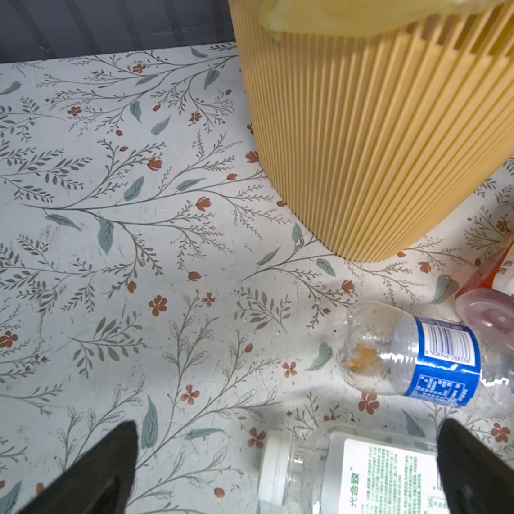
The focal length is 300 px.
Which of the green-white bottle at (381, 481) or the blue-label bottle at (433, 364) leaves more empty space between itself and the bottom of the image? the blue-label bottle
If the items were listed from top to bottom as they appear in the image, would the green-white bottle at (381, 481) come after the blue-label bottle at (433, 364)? yes
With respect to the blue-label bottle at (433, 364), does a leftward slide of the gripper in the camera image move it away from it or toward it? away from it
